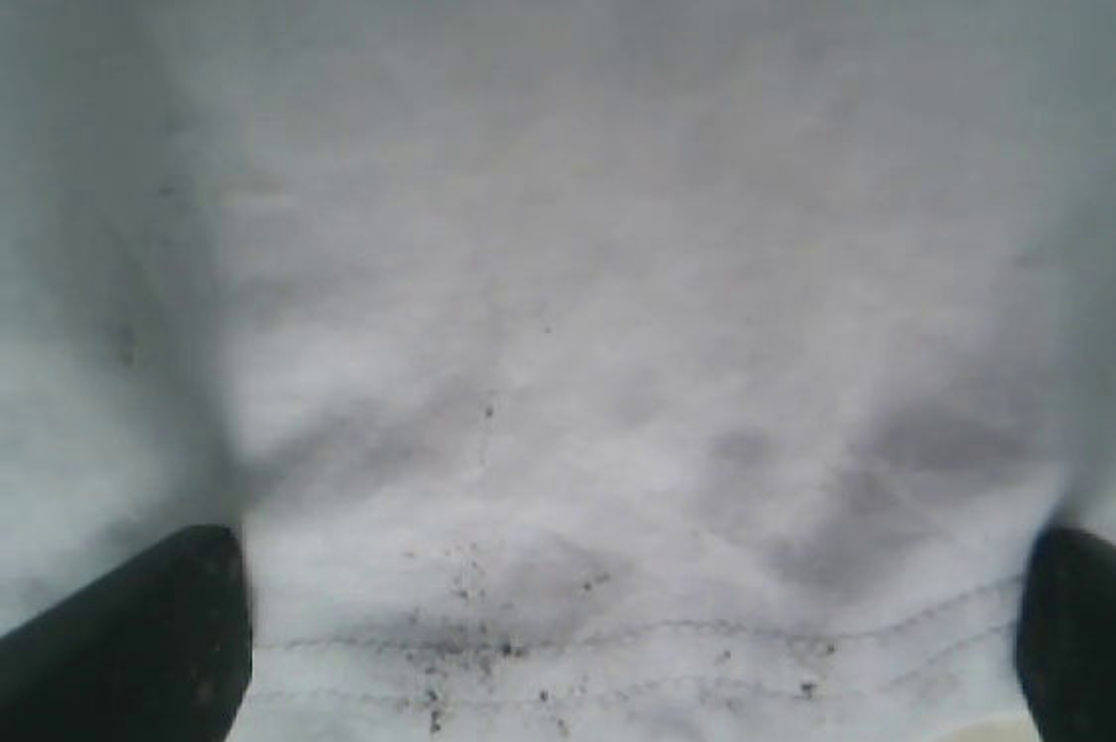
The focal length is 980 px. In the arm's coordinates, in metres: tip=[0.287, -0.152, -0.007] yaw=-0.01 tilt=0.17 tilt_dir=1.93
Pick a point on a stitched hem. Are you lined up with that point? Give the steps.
Stitched hem: pixel (658, 715)
Going straight down, the gripper lands at: (645, 600)
Error right in the image ≈ 0.002 m
Error up in the image ≈ -0.014 m
Image right, in the arm's axes = (cos(yaw), sin(yaw)) = (cos(-0.01), sin(-0.01)) = (1.000, -0.010)
Image up, in the arm's axes = (-sin(yaw), cos(yaw)) = (0.010, 1.000)
Move = error right × image right + error up × image up = 0.002 × (1.000, -0.010) + (-0.014) × (0.010, 1.000) = (0.002, -0.014) m
Goal = tip + move = (0.287, -0.152) + (0.002, -0.014) = (0.289, -0.166) m
Length of the move = √(0.002² + (-0.014)²) = 0.014 m
Lined up (within 0.02 m)? 0.014 < 0.02, so yes
